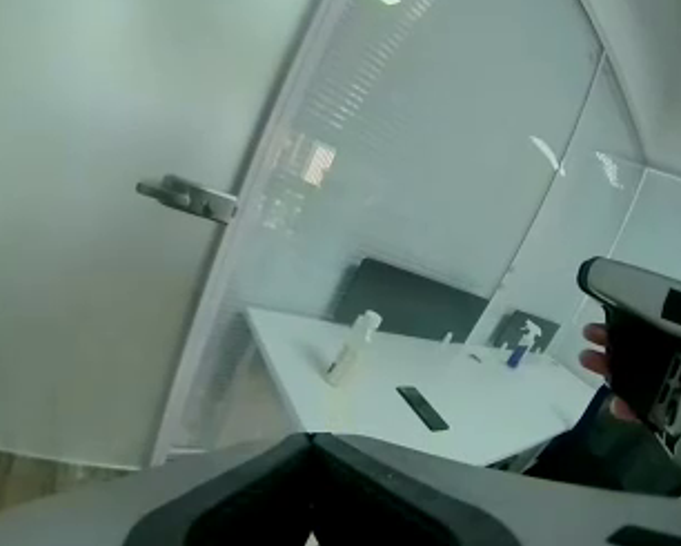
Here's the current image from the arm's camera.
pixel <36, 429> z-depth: 76 centimetres
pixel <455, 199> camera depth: 114 centimetres
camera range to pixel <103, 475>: 90 centimetres
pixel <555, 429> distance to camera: 110 centimetres
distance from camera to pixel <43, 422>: 76 centimetres
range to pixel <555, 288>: 184 centimetres
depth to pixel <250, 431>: 118 centimetres
